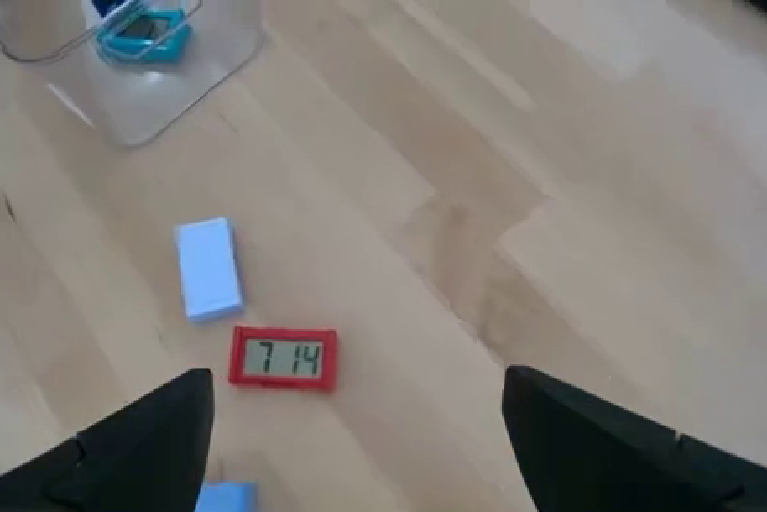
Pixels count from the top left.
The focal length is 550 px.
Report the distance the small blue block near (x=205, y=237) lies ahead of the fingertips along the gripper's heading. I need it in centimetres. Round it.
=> About 25 centimeters.
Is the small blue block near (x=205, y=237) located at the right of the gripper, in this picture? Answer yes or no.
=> No.
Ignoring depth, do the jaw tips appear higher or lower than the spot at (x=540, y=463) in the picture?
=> Higher.
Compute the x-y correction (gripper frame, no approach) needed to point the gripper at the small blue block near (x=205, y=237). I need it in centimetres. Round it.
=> Left 8 centimeters, down 3 centimeters.
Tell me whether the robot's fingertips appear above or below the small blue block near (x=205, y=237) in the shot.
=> Below.
